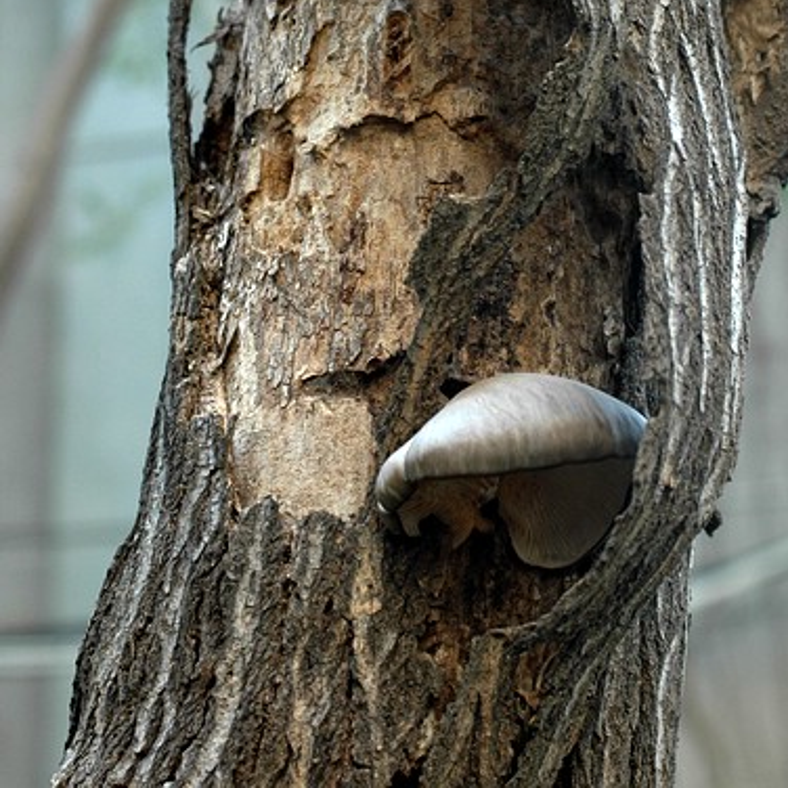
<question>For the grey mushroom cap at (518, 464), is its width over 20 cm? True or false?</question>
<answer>False.</answer>
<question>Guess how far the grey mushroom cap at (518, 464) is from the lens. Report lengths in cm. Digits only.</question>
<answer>90.0</answer>
